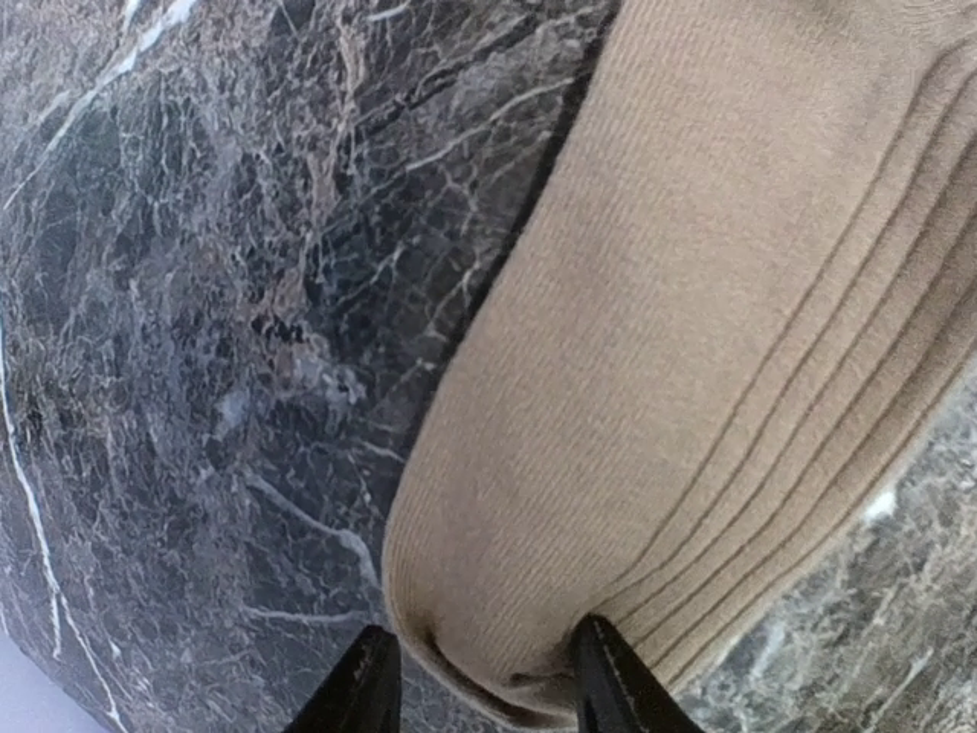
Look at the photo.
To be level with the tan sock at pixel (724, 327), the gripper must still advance 7 mm.
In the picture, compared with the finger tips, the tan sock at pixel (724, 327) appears higher.
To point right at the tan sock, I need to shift 35 mm right and 63 mm up.
